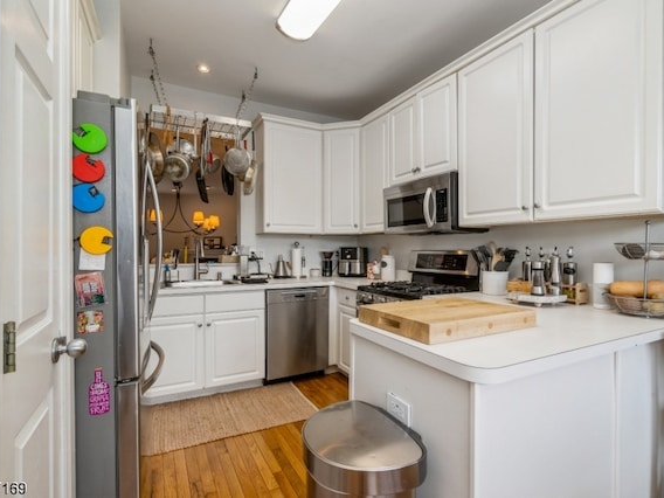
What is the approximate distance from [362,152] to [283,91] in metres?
0.96

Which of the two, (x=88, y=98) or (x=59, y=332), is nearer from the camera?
(x=59, y=332)

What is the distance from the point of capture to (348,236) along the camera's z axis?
389cm

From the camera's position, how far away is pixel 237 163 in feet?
9.62

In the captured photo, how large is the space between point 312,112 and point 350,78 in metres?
0.86

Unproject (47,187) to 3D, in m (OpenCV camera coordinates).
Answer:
(-0.81, -0.17, 0.99)

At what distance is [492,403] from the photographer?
84 centimetres

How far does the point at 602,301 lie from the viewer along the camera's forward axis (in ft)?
5.36

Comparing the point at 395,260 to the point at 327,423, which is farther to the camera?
the point at 395,260

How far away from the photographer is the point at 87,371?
4.15 ft

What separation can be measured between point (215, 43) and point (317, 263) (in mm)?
2166

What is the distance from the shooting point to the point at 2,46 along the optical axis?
660mm

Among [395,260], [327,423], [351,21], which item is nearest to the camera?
[327,423]

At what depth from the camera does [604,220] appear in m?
1.75

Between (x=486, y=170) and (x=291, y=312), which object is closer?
(x=486, y=170)

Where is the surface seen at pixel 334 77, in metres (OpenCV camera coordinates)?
(0.03, -1.51, 3.01)

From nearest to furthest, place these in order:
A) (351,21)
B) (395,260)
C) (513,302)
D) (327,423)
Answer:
(327,423) → (513,302) → (351,21) → (395,260)

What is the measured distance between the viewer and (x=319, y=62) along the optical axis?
2.76 m

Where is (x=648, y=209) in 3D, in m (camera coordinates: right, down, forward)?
(1.29, -0.16, 1.36)

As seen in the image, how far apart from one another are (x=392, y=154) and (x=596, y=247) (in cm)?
161

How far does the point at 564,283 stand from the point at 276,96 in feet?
9.62

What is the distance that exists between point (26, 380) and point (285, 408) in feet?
6.47

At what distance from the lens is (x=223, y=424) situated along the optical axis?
231 cm
